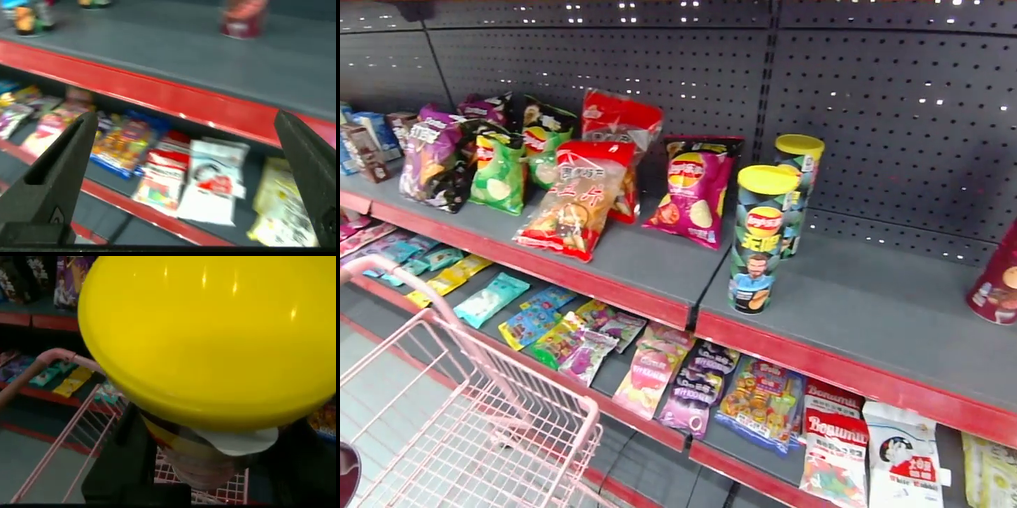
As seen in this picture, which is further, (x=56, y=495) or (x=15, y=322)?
(x=56, y=495)

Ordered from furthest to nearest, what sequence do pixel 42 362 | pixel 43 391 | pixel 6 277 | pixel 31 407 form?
pixel 31 407 → pixel 43 391 → pixel 6 277 → pixel 42 362

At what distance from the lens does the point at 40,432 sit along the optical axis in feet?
5.083

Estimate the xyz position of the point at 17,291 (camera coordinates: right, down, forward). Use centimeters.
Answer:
(-54.3, -33.0, 88.2)

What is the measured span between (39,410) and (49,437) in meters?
0.248

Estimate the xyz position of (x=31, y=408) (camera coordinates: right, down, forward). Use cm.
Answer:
(-96.1, 19.2, 169.6)

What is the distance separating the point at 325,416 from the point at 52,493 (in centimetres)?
143.4

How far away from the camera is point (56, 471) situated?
143.3cm

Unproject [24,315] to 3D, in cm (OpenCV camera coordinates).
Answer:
(-49.5, -23.2, 83.9)

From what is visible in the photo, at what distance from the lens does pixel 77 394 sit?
1.070 metres

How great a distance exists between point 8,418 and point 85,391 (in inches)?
39.55

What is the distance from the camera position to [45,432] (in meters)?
1.545

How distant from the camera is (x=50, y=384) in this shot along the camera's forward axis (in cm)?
114.9

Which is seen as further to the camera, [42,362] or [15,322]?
[15,322]

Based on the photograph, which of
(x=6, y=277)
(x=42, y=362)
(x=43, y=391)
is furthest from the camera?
(x=43, y=391)

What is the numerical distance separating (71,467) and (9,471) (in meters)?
0.409

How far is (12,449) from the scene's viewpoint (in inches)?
62.65

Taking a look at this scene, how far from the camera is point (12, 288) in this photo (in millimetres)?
880

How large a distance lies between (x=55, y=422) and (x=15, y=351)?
497 mm

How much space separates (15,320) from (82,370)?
1.199ft

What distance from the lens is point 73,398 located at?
1056 millimetres

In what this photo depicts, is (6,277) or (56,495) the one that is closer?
(6,277)

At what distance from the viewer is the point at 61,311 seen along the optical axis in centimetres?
80.0
